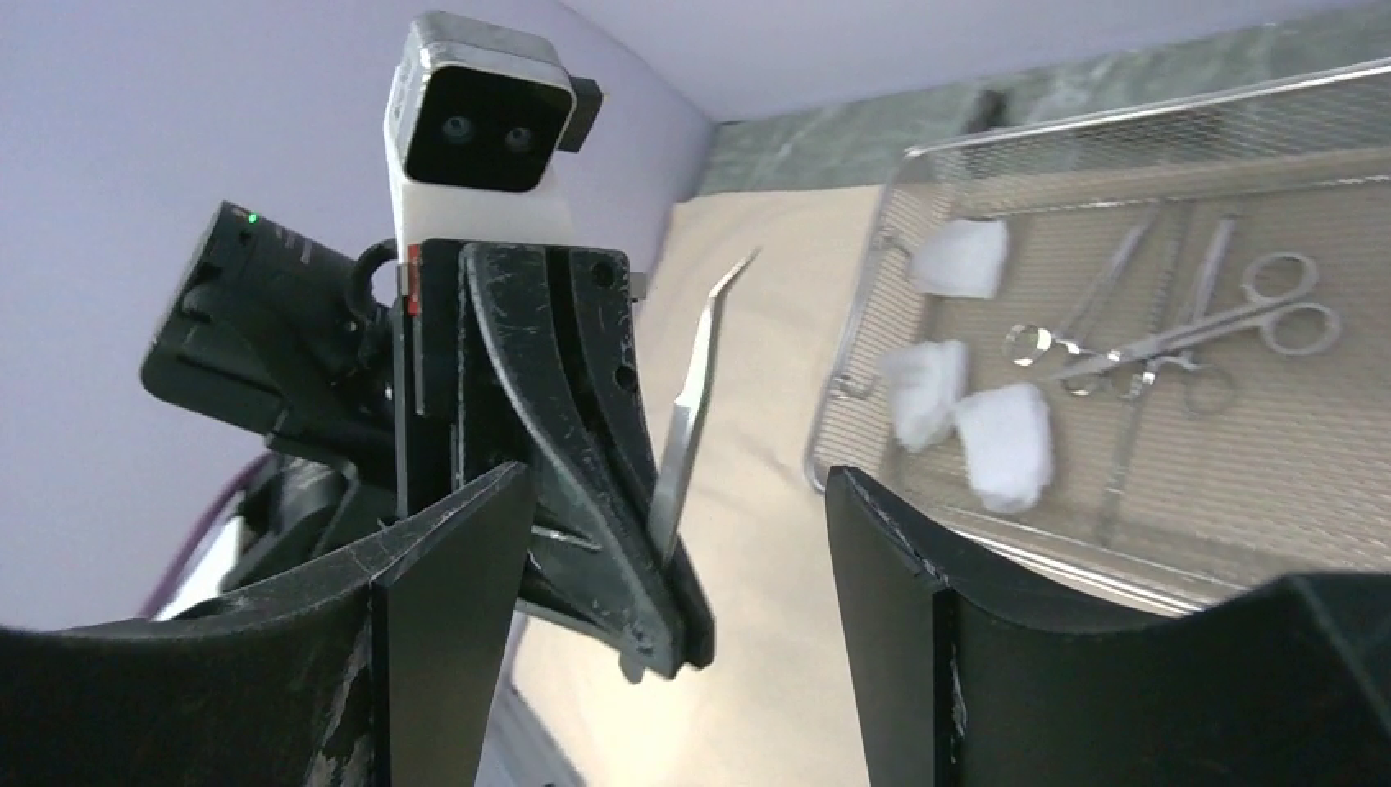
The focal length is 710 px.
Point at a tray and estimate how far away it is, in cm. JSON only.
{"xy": [1194, 507], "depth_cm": 36.1}
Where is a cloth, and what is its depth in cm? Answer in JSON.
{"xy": [924, 369], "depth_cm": 49.3}
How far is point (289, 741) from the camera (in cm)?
6.4
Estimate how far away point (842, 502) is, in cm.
13.3
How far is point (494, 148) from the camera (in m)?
0.205
